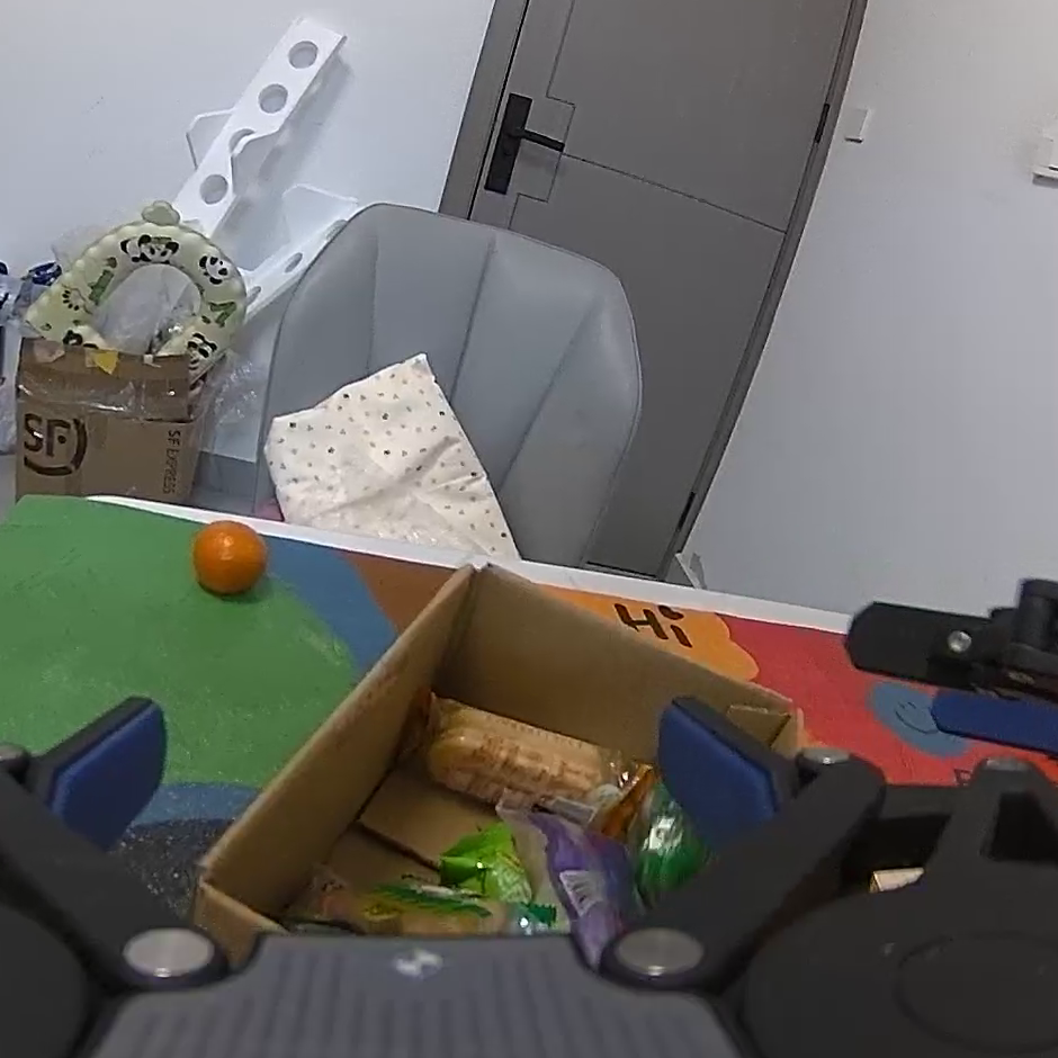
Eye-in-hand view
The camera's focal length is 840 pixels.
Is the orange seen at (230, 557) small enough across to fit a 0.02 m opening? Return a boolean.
false
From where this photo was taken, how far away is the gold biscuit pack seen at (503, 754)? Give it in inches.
It's about 13.4 in away.
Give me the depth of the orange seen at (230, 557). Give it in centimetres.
Depth: 46.9 cm.
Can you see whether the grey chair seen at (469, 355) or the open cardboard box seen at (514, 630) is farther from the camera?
That would be the grey chair.
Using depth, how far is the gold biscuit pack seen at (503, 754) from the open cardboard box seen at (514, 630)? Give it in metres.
About 0.054 m, straight-line.
